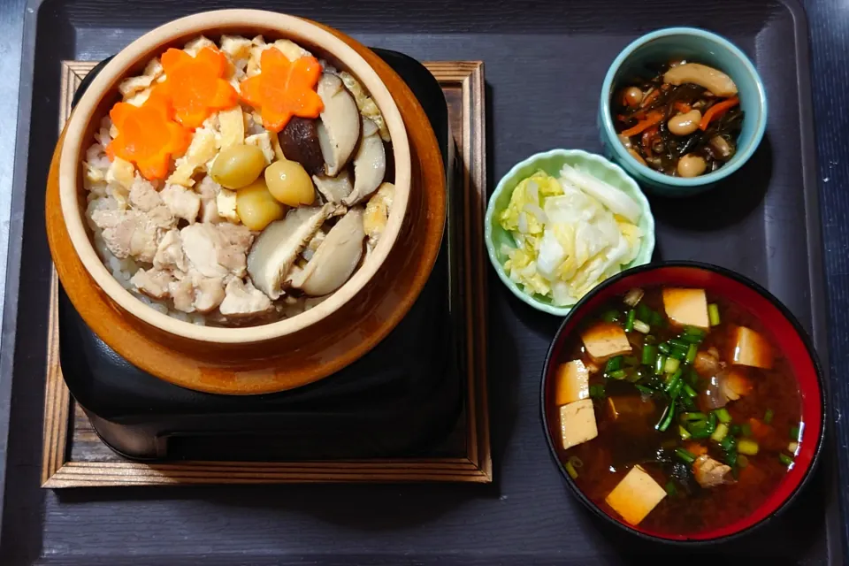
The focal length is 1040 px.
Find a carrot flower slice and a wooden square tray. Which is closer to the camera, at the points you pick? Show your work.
Carrot flower slice: at (148, 135), depth ~ 39.4 cm
Wooden square tray: at (448, 457), depth ~ 50.1 cm
Compare the depths: 39.4 < 50.1
Closer: carrot flower slice
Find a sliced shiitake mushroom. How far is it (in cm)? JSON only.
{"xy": [337, 124], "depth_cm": 39.5}
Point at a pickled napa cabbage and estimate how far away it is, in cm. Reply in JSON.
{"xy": [569, 234], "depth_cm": 51.7}
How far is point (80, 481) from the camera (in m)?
0.49
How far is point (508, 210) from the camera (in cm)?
52.6
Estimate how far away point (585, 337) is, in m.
0.50
